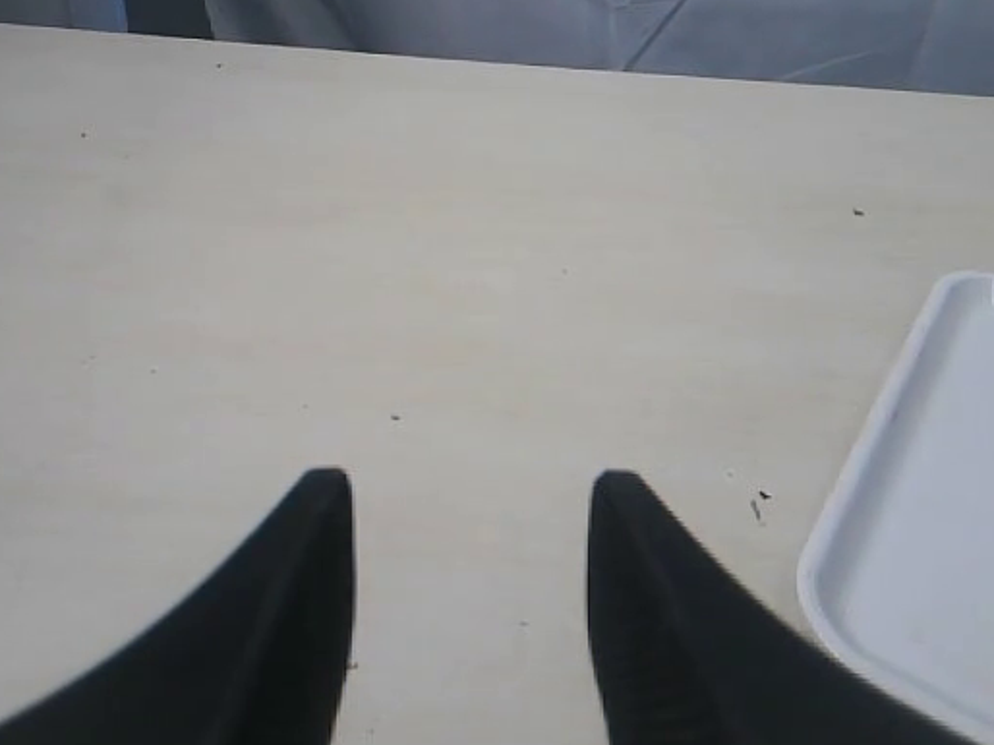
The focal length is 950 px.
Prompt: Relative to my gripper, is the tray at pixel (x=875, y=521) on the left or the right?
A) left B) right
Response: B) right

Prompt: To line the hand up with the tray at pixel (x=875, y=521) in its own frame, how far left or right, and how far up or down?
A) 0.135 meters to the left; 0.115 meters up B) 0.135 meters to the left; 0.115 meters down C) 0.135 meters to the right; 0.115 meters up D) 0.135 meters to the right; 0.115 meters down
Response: D) 0.135 meters to the right; 0.115 meters down

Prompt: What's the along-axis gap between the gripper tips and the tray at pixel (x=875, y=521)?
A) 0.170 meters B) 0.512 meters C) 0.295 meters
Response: A) 0.170 meters

